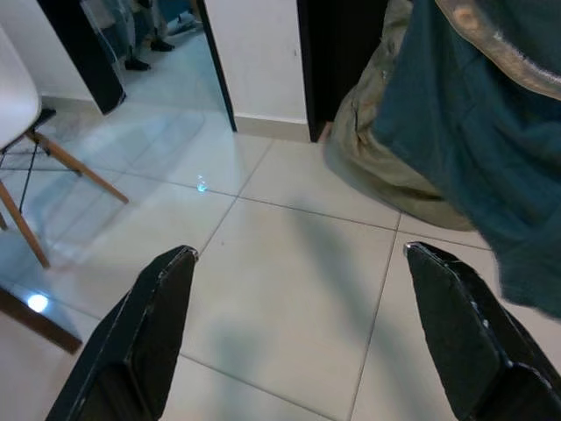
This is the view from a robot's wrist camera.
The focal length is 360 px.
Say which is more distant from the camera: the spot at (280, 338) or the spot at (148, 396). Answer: The spot at (280, 338).
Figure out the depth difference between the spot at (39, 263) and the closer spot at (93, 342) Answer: 108.9 cm.
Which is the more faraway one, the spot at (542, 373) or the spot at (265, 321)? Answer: The spot at (265, 321).
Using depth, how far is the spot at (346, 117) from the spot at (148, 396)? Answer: 108.3 cm.
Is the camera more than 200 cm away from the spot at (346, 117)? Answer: No.
